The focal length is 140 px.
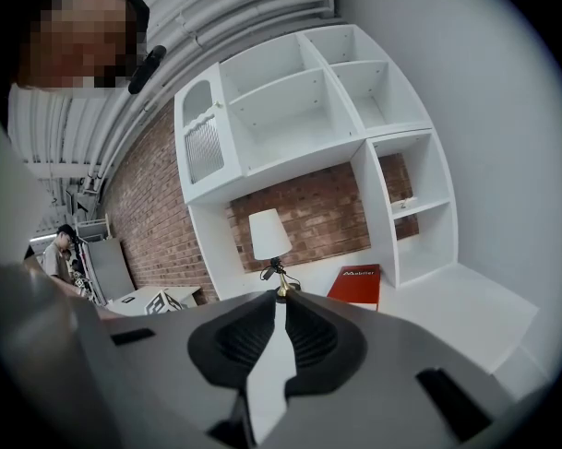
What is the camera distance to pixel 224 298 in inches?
22.83

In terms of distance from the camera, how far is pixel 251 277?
2.528 feet

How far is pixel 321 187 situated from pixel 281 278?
0.49 metres

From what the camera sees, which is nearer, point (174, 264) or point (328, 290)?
point (328, 290)

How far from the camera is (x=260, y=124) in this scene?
24.47 inches

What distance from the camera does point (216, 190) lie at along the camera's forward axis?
0.49 m

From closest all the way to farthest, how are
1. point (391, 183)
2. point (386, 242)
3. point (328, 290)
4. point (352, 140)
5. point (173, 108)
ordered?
1. point (352, 140)
2. point (386, 242)
3. point (328, 290)
4. point (391, 183)
5. point (173, 108)

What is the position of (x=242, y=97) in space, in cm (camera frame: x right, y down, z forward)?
(-15.1, -49.5, 41.8)

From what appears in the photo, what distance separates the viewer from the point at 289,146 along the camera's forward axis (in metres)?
0.64

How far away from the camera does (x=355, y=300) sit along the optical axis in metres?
0.38

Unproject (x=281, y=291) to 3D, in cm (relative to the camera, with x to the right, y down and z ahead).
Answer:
(0.4, 29.0, 57.0)

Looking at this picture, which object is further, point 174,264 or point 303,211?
point 174,264

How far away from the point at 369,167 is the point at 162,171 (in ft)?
4.94

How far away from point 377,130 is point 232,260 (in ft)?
2.76

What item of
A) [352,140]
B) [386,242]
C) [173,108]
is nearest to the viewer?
[352,140]

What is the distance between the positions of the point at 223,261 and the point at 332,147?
2.192 feet

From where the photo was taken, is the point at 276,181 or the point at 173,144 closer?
the point at 276,181

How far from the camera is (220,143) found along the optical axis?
442 millimetres

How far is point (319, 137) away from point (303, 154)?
1.020 feet

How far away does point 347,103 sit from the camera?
346 millimetres

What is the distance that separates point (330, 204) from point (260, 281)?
569 mm

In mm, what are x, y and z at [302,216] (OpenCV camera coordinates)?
(114, -44, 742)

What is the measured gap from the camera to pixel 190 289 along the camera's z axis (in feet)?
3.31
